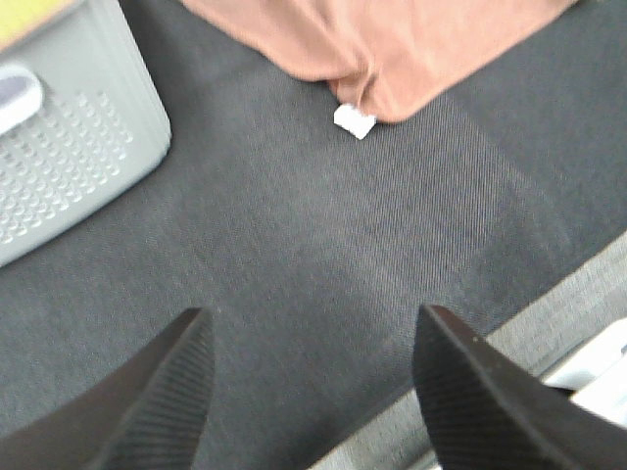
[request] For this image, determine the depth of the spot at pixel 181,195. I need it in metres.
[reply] About 0.375 metres from the camera.
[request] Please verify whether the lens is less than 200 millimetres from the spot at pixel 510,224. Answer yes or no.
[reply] No
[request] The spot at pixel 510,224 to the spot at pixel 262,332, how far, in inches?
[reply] ~7.8 inches
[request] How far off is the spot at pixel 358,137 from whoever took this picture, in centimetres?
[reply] Estimated at 39.2 centimetres.
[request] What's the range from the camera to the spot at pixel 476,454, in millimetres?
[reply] 84 millimetres, roughly.
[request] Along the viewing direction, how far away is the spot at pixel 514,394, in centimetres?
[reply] Somewhere near 7.9 centimetres.
